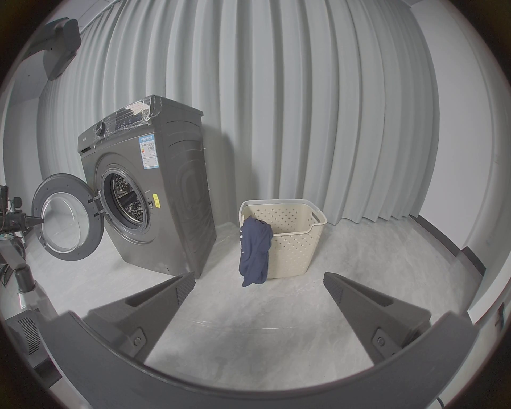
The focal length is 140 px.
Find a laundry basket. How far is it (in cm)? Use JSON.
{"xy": [299, 234], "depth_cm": 55.0}
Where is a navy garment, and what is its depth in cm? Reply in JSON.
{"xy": [255, 250], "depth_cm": 48.4}
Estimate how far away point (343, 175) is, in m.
0.915
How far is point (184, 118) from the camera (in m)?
0.483
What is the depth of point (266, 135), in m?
0.823
